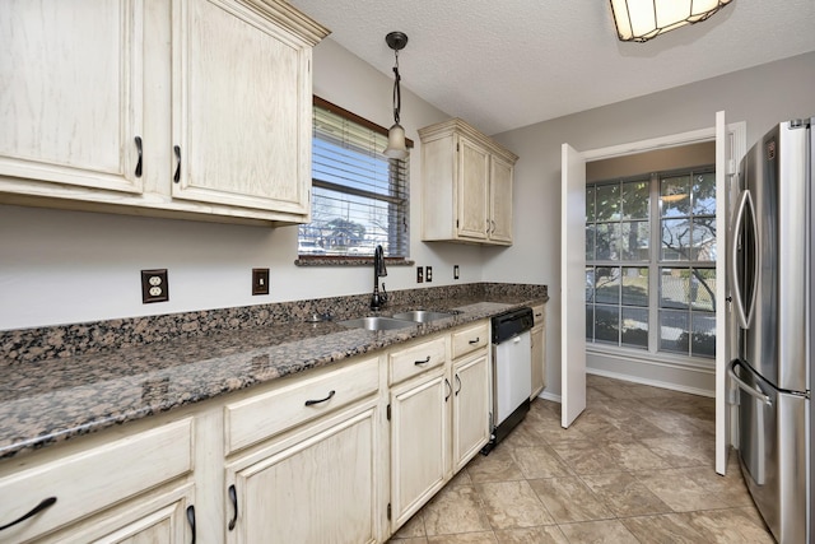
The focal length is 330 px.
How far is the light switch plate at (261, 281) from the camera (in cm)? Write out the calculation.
Endpoints: (260, 268), (260, 295)
Real size ≈ 13.2 cm
Size in the image = 295 − 268 = 27 px
Depth = focal length × real size / size in the image = 330 × 13.2 / 27 = 161.3 cm
